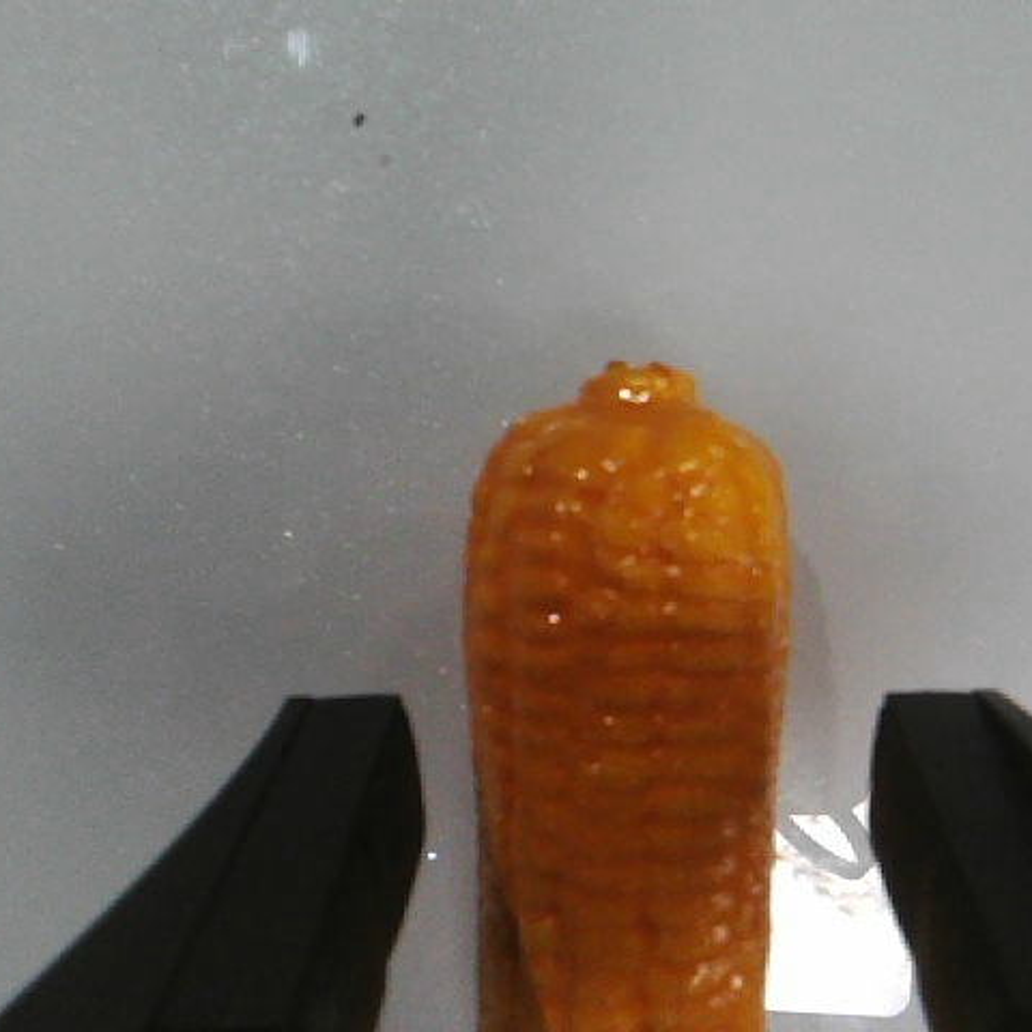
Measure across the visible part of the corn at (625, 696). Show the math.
Real size ≈ 3.9 cm
Edges: (469, 696), (785, 696)
Apparent size = 785 − 469 = 316 px
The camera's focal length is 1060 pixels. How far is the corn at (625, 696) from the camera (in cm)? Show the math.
Distance from the camera = focal length × real size ÷ apparent size = 1060 × 3.9 ÷ 316 = 13.1 cm
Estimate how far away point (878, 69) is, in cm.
16.9
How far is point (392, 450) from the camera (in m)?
0.166
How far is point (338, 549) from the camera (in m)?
0.166
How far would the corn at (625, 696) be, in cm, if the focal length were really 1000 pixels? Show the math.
Distance from the camera = focal length × real size ÷ apparent size = 1000 × 3.9 ÷ 316 = 12.3 cm
